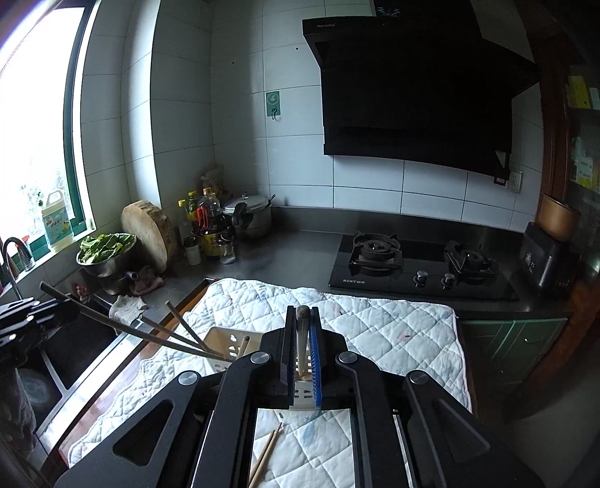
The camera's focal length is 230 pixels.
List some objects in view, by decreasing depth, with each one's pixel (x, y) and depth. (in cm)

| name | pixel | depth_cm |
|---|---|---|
| silver cooking pot | [251, 216] | 98.4 |
| black gas stove | [375, 263] | 82.5 |
| round wooden cutting board | [153, 230] | 71.1 |
| metal bowl | [119, 264] | 66.7 |
| beige plastic basket | [227, 341] | 37.0 |
| white quilted mat | [312, 449] | 28.1 |

